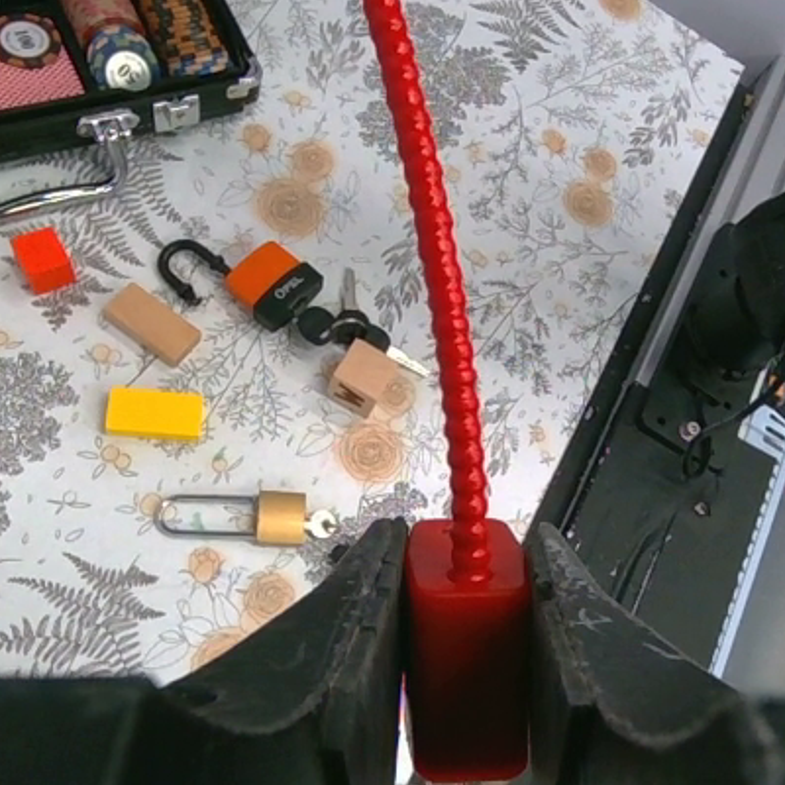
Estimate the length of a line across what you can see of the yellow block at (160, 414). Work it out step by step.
Physical span ≈ 5.2 cm
Endpoints: (106, 409), (203, 419)
Span in pixels = √((203 − 106)² + (419 − 409)²) = 98 px
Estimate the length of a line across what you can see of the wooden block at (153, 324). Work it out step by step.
Physical span ≈ 5.3 cm
Endpoints: (115, 296), (189, 350)
Span in pixels = √((189 − 115)² + (350 − 296)²) = 92 px
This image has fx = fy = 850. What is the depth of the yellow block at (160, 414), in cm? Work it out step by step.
Distance = focal length × physical span ÷ span in pixels = 850 × 5.2 ÷ 98 = 45.1 cm
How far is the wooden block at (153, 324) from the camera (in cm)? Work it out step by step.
Distance = focal length × physical span ÷ span in pixels = 850 × 5.3 ÷ 92 = 49.0 cm
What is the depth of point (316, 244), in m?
0.546
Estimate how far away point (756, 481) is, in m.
0.585
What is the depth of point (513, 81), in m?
0.646
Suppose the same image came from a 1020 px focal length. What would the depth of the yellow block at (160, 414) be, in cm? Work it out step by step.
Distance = focal length × physical span ÷ span in pixels = 1020 × 5.2 ÷ 98 = 54.1 cm
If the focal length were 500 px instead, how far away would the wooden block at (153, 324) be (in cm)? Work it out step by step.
Distance = focal length × physical span ÷ span in pixels = 500 × 5.3 ÷ 92 = 28.8 cm
